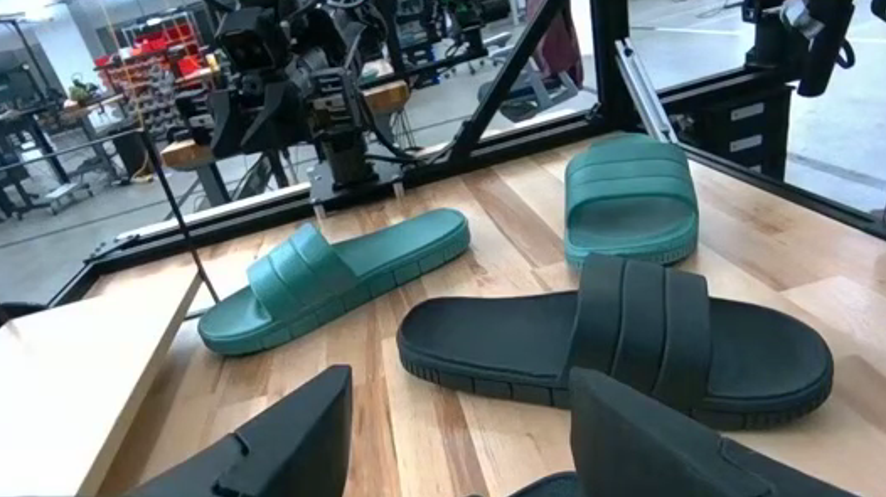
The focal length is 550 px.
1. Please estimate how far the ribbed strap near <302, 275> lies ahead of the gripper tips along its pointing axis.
The remaining forward travel before the fingers are even with the ribbed strap near <302, 275> is 0.334 m.
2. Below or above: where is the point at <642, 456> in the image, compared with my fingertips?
In the image, the point at <642, 456> is below the fingertips.
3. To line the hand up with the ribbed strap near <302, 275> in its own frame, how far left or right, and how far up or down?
In the tool frame, pointing the fingers straight at the ribbed strap near <302, 275> calls for a shift of 0.108 m left and 0.080 m down.
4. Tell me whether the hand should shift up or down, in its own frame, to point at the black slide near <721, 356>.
For pointing at the black slide near <721, 356>, the required vertical shift in the gripper's frame is down.
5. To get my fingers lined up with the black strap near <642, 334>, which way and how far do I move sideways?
Centering the tool tip on the black strap near <642, 334> calls for a sideways translation of 0.106 m right.
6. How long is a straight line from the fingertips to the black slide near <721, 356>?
Measured at the fingertips, my distance to the black slide near <721, 356> is 0.240 m.
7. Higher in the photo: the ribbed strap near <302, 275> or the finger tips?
The ribbed strap near <302, 275> is higher in the photo.
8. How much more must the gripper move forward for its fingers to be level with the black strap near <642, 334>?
In the gripper's forward direction, the gap from the tips to the black strap near <642, 334> measures 0.166 m.
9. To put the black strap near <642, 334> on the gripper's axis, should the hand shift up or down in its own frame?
To aim directly at the black strap near <642, 334>, the end effector must shift, in its own frame, down.
